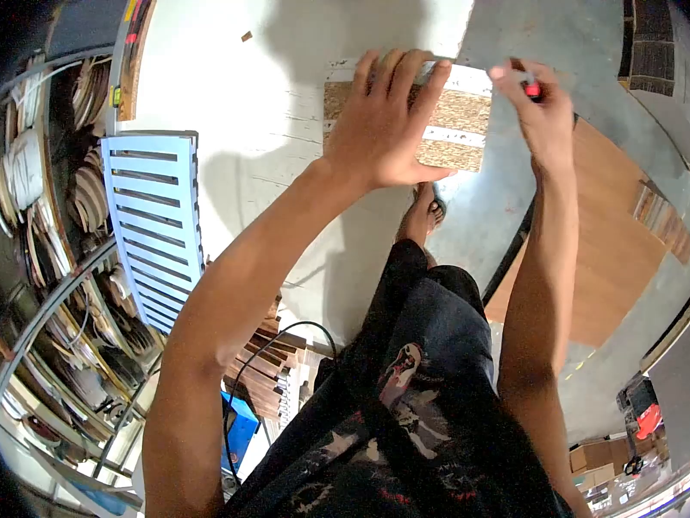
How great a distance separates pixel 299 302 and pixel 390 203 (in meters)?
0.271

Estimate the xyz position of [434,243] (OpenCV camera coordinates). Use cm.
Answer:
(42.5, -7.4, 121.9)

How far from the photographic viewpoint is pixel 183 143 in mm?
353

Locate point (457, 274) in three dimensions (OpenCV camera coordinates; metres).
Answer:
(0.309, 0.042, 0.689)

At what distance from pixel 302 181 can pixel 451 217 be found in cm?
105.3

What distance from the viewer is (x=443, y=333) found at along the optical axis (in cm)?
45.4

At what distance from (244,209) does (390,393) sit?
372 mm

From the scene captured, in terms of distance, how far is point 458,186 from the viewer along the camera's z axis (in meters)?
1.116

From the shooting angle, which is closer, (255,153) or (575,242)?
(575,242)

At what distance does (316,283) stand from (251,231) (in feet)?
0.862

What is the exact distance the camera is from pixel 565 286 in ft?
0.668

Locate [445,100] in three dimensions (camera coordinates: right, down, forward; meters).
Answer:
(0.103, -0.171, 0.232)

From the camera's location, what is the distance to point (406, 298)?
1.650 feet

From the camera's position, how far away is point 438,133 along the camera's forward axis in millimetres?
254

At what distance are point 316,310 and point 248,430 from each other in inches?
23.36

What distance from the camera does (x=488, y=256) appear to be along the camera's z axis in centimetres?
119.2

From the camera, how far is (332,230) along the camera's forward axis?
1.389 ft

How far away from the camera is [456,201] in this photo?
1134mm

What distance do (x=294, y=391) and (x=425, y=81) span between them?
702mm
